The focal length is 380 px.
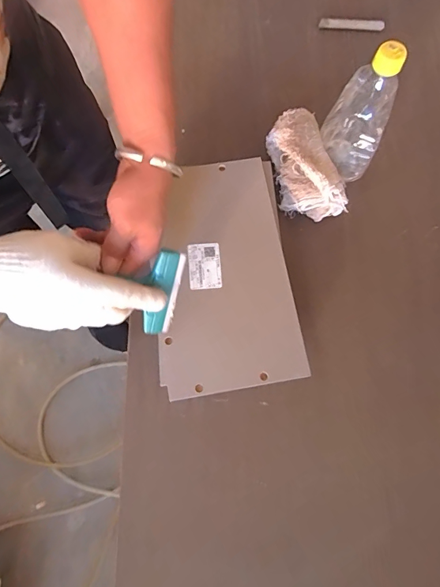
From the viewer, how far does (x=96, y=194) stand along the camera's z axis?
2.528 feet

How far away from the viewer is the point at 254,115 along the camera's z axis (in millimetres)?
577

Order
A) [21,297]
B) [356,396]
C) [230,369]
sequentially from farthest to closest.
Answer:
1. [356,396]
2. [230,369]
3. [21,297]

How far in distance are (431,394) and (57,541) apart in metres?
1.010

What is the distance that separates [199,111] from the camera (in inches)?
22.51

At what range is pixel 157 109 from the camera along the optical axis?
1.144ft

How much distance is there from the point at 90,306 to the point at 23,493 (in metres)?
0.949

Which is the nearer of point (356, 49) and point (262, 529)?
point (262, 529)

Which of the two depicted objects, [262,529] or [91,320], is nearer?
[91,320]

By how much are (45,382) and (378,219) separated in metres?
0.994

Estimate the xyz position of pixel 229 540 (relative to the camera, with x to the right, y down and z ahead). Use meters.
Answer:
(0.011, 0.296, 0.459)

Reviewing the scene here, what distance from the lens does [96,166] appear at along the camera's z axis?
0.683 m

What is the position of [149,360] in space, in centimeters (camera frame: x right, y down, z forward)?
(-9.2, 8.7, 49.4)

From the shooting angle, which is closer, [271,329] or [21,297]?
[21,297]

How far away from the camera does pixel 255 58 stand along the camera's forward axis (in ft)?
2.029

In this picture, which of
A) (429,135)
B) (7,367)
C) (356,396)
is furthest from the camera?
(7,367)

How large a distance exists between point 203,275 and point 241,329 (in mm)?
82

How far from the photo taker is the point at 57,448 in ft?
3.490

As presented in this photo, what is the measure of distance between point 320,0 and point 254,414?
26.82 inches

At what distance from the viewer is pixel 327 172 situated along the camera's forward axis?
0.489 meters

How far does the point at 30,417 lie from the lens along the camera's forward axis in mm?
1079

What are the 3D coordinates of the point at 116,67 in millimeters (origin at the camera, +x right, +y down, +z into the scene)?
(-95, -207, 346)

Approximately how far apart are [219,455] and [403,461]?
23.4 centimetres
